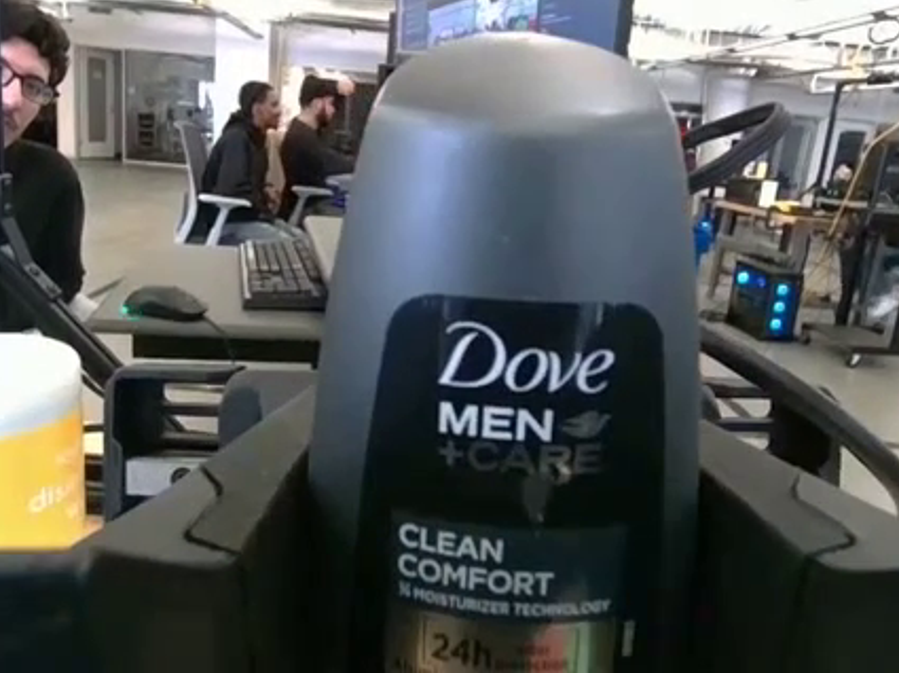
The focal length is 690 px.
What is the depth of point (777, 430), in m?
0.177
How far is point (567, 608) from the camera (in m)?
0.067
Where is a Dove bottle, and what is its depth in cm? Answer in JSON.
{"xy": [502, 470], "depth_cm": 6.6}
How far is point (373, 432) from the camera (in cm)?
6.9
